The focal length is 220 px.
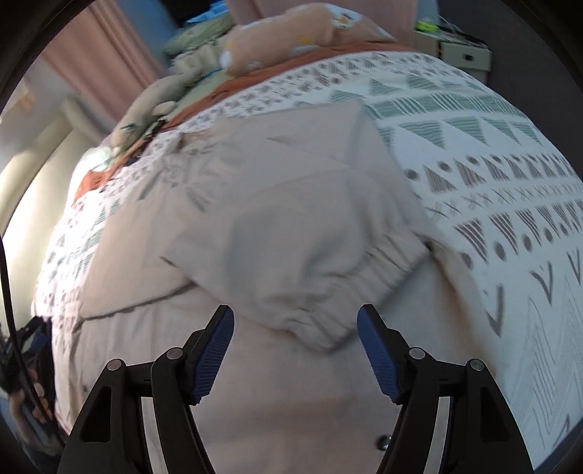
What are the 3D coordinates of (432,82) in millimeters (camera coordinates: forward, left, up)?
(292, -281, 345)

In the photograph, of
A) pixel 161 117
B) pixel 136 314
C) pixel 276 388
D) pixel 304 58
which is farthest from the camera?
pixel 161 117

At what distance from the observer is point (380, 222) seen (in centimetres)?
17.8

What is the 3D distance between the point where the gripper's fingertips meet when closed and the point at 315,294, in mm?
43

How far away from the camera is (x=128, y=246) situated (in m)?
0.343

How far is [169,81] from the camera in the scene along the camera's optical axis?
81.4 cm

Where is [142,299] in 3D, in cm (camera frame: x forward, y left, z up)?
(26.5, 22.0, -6.9)

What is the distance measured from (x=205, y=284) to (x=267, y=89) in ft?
1.701

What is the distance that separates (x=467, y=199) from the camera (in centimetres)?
17.9

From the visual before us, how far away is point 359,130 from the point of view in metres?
0.289

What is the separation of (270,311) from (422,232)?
0.475 feet

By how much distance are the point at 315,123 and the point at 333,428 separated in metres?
0.401

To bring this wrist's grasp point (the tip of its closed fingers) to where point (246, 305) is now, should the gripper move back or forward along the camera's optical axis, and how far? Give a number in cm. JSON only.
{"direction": "forward", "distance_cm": 5.7}

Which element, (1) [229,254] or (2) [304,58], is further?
(2) [304,58]

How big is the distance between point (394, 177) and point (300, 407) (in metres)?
0.248

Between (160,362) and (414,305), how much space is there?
0.575 ft

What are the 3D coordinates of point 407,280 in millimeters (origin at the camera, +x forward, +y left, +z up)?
(171, -95, -24)

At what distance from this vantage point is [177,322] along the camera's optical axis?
0.753ft

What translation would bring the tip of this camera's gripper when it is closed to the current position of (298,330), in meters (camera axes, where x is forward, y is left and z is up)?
(0.039, -0.002, -0.025)

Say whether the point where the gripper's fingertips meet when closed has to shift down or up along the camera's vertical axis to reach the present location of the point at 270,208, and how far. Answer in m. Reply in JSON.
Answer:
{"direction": "up", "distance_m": 0.076}

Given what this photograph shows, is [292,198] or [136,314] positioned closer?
[292,198]

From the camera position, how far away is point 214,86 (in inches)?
29.65

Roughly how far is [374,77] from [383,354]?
1.686ft

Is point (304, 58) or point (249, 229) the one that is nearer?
point (249, 229)

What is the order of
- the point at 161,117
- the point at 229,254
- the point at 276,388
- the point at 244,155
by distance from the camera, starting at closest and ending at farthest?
the point at 276,388 < the point at 229,254 < the point at 244,155 < the point at 161,117

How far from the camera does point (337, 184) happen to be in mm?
197

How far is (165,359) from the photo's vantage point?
0.210 feet
